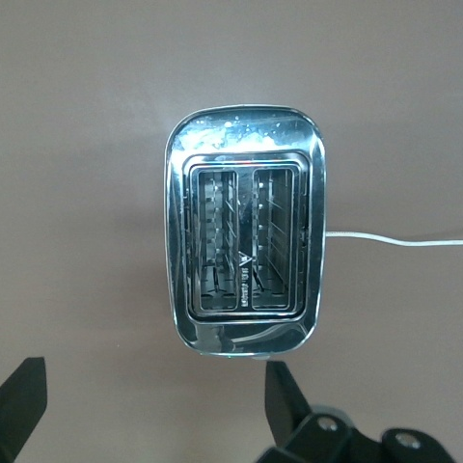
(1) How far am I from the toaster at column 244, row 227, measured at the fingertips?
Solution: About 8.9 inches from the toaster at column 244, row 227.
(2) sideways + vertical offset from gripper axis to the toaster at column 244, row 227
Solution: Move the gripper 2.8 inches right and 1.6 inches up.
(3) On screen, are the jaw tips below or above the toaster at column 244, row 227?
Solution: The jaw tips appear below the toaster at column 244, row 227 in the photo.
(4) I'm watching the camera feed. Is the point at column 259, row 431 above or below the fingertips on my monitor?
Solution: The point at column 259, row 431 appears below the fingertips in the photo.
